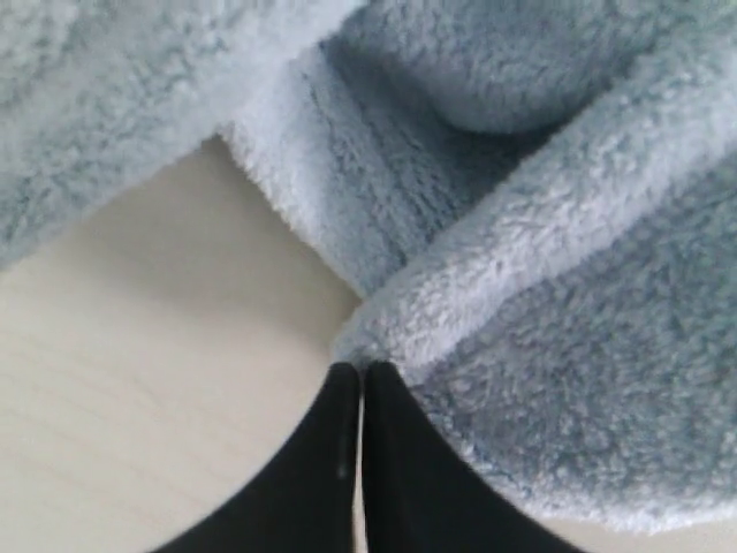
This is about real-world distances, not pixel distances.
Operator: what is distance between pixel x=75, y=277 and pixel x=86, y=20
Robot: 72 mm.
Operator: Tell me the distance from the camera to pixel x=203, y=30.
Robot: 74 mm.
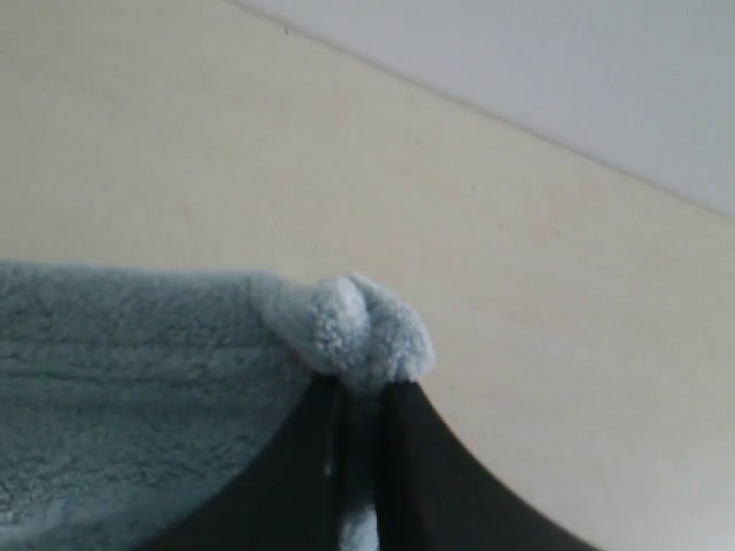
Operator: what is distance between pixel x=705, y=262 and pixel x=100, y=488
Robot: 374 mm.
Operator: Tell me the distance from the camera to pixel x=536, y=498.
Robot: 267 mm.
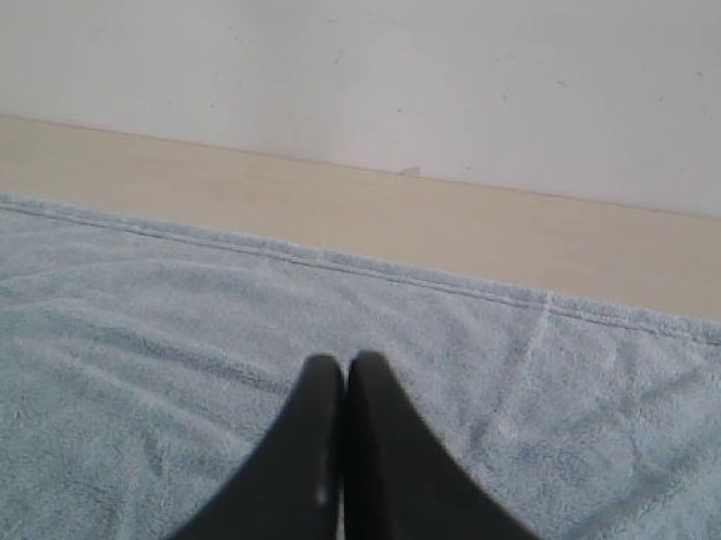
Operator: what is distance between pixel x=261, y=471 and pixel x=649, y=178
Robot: 622 mm.
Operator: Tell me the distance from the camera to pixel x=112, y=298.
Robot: 525 mm.
